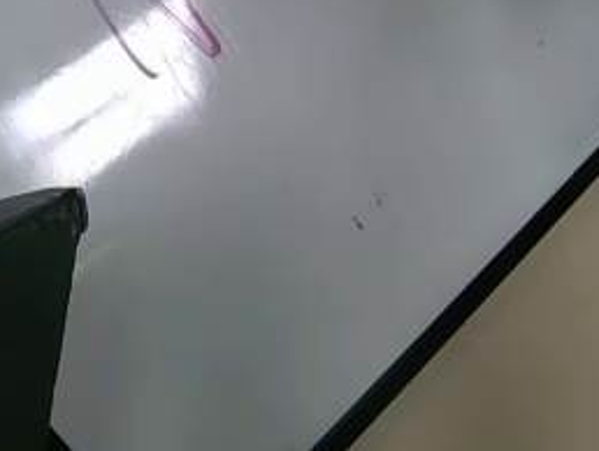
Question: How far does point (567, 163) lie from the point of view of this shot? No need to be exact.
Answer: About 20 cm.

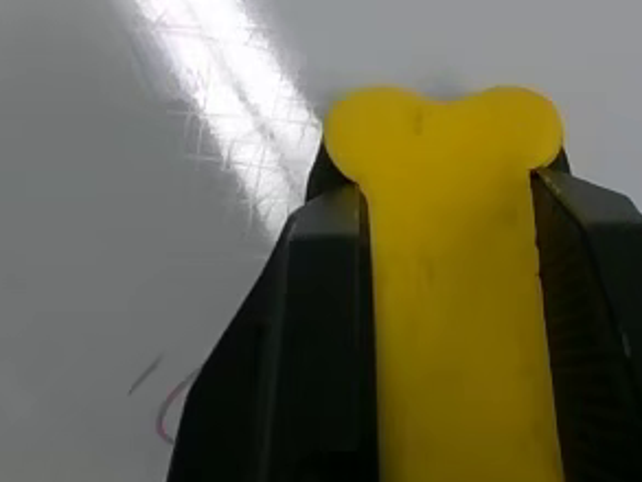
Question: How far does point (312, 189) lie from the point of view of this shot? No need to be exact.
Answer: About 11 cm.

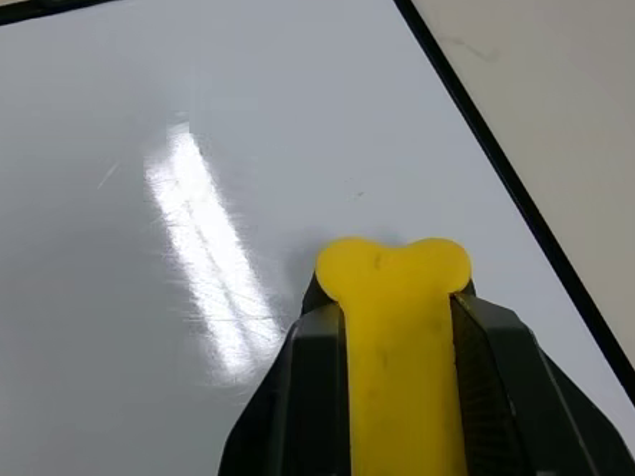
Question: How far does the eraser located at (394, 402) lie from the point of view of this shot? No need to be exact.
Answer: About 9 cm.

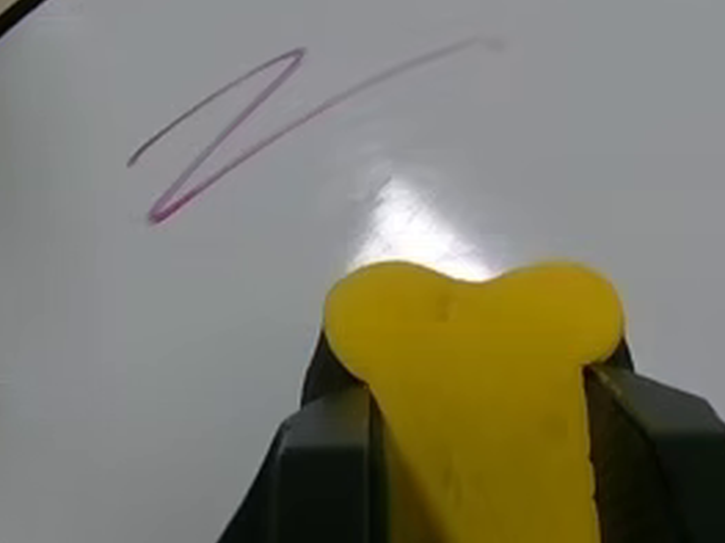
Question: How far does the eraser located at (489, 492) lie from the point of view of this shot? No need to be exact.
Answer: About 9 cm.

